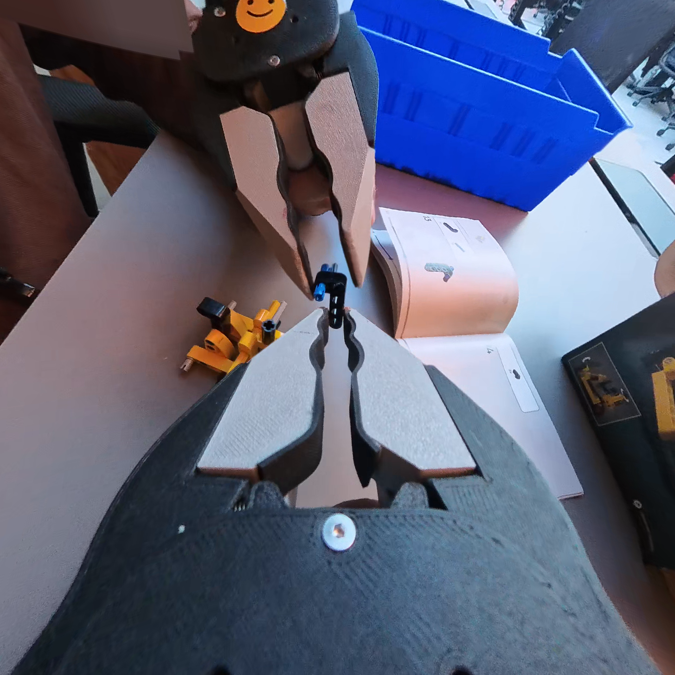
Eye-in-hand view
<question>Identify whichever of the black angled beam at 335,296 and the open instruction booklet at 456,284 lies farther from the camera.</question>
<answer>the open instruction booklet</answer>
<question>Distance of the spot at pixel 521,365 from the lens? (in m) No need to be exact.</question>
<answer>around 0.22 m</answer>
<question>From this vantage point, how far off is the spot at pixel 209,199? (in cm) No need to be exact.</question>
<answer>around 25 cm</answer>
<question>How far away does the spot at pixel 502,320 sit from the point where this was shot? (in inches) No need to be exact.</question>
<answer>around 9 in</answer>
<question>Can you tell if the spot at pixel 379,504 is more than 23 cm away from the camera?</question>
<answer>nope</answer>
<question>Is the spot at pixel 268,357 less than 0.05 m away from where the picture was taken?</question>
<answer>nope</answer>
